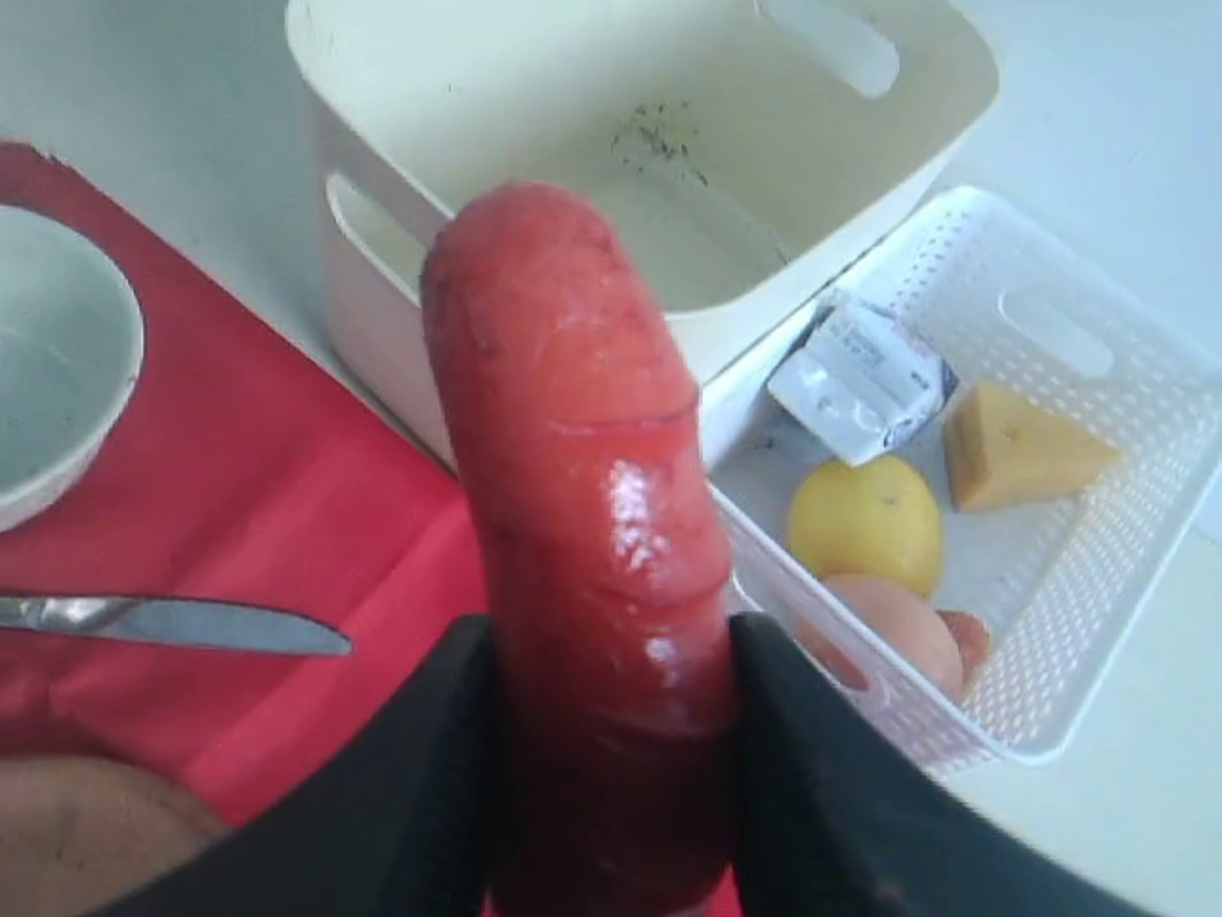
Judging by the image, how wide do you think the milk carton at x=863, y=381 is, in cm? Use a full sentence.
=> The width across the milk carton at x=863, y=381 works out to 5.3 cm.
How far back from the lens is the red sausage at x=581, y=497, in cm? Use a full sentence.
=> The red sausage at x=581, y=497 is at a depth of 9.0 cm.
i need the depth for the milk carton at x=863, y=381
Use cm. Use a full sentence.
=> Relative to the camera, the milk carton at x=863, y=381 sits at a depth of 33.9 cm.
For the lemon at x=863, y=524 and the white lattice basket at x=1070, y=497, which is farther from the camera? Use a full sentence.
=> Of the lemon at x=863, y=524 and the white lattice basket at x=1070, y=497, the more distant from the viewpoint is the white lattice basket.
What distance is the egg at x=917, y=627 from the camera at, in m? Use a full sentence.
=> The camera sees the egg at x=917, y=627 at a depth of 0.308 m.
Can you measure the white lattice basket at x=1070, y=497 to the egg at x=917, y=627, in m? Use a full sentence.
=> The segment joining the white lattice basket at x=1070, y=497 and the egg at x=917, y=627 has a length of 0.172 m.
